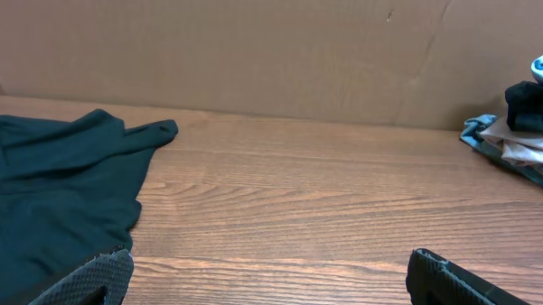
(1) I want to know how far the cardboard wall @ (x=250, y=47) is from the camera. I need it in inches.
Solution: 21.4
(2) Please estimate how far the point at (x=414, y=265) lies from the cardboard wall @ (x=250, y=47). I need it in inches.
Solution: 20.2
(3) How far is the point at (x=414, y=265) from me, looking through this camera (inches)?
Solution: 3.6
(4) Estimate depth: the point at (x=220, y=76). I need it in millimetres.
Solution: 572
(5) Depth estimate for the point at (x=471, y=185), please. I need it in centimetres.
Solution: 47.6
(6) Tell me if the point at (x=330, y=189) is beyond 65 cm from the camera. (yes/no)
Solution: No.
